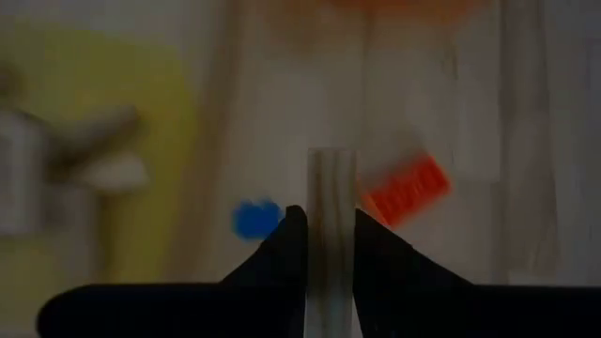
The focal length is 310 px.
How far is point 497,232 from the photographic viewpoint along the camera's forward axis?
25.9 centimetres

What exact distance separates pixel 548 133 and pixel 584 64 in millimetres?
91

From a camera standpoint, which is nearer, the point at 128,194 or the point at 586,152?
the point at 128,194

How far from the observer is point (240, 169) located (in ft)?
0.843

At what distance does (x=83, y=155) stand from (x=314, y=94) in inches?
7.67

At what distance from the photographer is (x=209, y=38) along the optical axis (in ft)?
0.929

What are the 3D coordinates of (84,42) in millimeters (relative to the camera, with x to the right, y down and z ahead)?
(-199, -117, 273)

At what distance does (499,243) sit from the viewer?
0.257 metres

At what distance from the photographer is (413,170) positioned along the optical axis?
0.797 feet

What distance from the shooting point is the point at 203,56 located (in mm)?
278

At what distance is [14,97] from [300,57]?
0.249m

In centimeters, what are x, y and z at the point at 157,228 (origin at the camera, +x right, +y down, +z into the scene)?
(-11.6, 4.5, 24.1)

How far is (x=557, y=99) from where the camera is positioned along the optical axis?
29.2 cm

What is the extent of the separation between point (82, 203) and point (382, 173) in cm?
22.8

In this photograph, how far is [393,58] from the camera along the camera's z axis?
0.290 metres

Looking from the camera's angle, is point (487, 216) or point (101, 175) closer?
point (101, 175)

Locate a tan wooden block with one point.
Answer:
(331, 201)

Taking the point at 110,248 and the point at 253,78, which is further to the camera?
the point at 253,78
